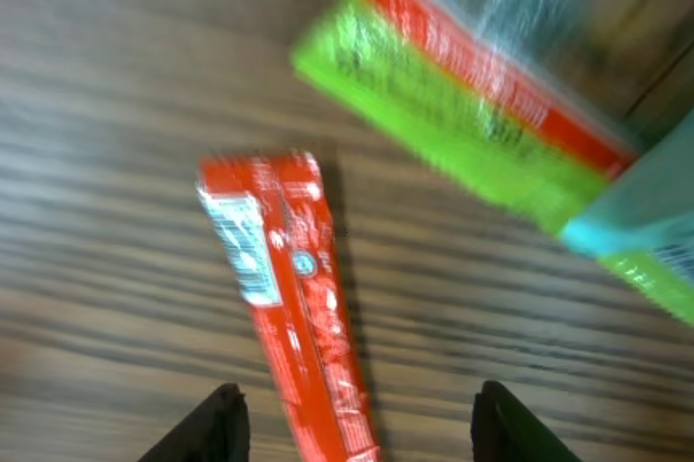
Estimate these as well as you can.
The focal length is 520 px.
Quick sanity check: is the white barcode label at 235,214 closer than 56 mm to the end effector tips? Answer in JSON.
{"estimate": false}
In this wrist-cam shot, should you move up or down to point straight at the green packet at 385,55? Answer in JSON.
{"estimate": "up"}
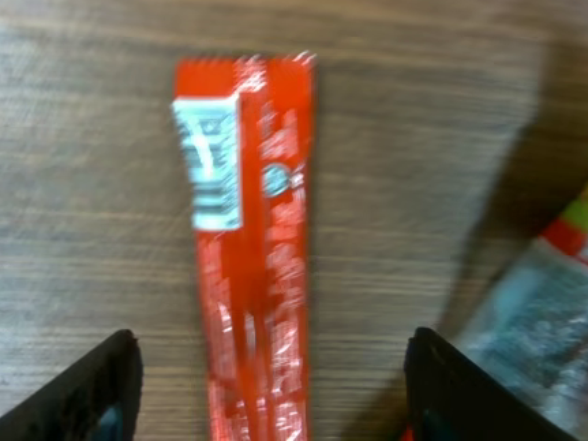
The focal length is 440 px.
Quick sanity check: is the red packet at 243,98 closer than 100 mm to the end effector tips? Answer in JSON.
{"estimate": true}
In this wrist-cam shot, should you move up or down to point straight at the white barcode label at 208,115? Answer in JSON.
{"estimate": "up"}
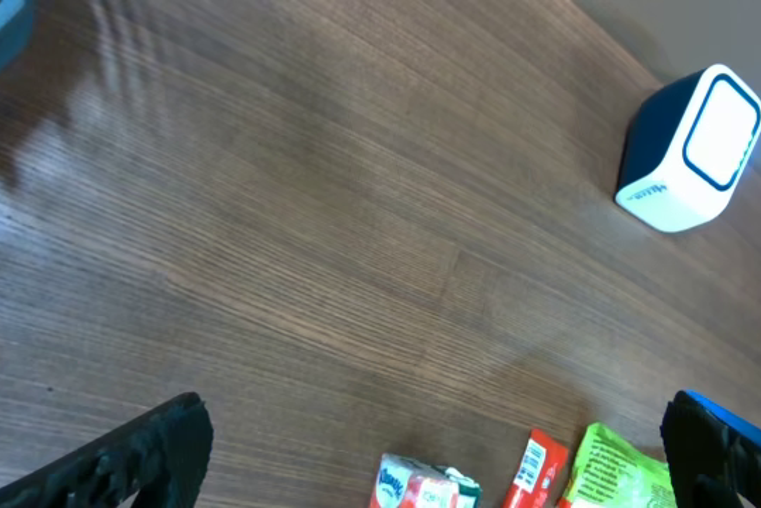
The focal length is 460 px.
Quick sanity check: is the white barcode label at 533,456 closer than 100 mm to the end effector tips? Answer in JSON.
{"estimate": false}
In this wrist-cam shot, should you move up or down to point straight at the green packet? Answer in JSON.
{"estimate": "down"}
